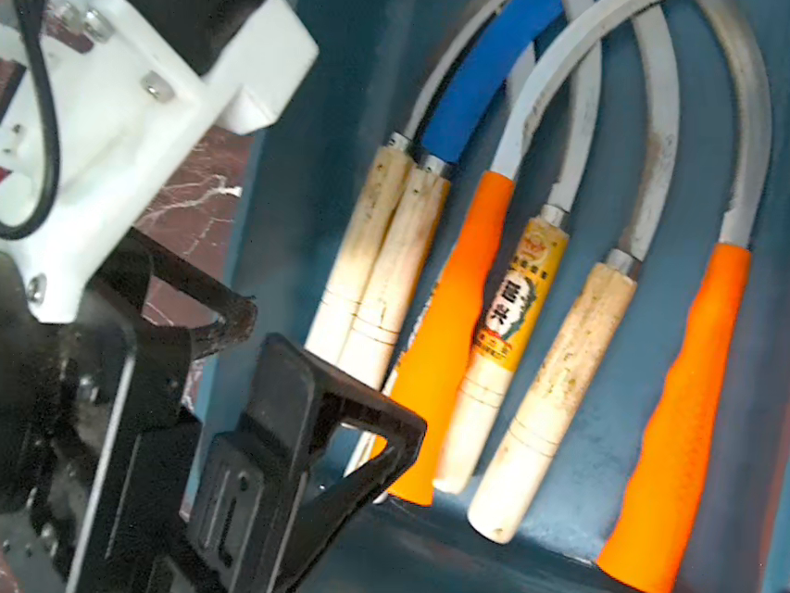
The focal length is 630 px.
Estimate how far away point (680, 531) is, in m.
0.266
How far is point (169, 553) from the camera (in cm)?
13.9
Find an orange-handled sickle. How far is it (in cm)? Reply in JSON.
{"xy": [662, 495], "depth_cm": 26.9}
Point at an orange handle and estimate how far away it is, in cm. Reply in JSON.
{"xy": [644, 552], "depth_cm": 26.7}
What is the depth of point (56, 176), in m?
0.134
